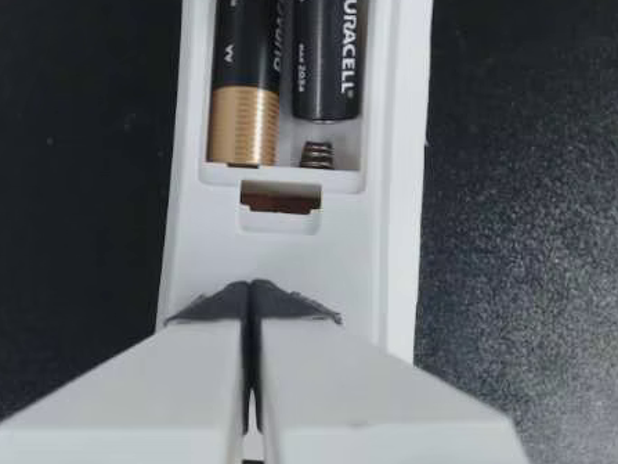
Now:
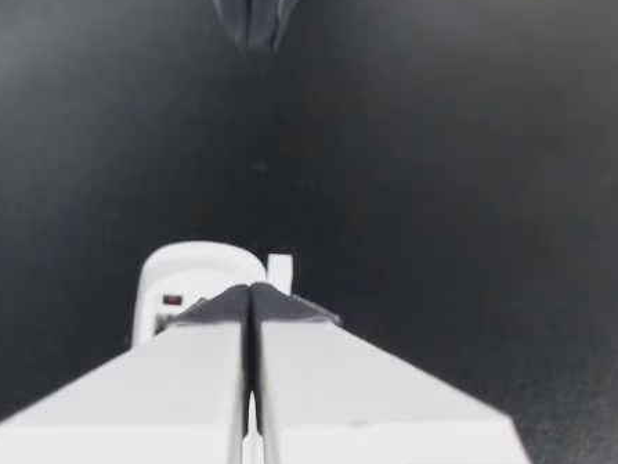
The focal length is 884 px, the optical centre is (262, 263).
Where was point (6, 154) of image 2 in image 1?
out of view
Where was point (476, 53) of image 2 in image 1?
out of view
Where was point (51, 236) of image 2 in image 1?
out of view
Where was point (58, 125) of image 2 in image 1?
out of view
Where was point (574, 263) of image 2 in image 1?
out of view
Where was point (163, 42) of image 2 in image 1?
out of view
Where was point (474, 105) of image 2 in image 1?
out of view
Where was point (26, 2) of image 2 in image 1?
out of view
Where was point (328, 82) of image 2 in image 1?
out of view
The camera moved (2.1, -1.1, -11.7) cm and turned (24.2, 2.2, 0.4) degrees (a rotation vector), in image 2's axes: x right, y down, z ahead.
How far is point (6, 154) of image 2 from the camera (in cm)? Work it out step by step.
In image 1: out of view, so can't triangulate
Estimated depth: about 35.3 cm
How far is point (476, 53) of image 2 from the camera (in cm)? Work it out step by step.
In image 1: out of view, so can't triangulate
Estimated depth: about 38.5 cm
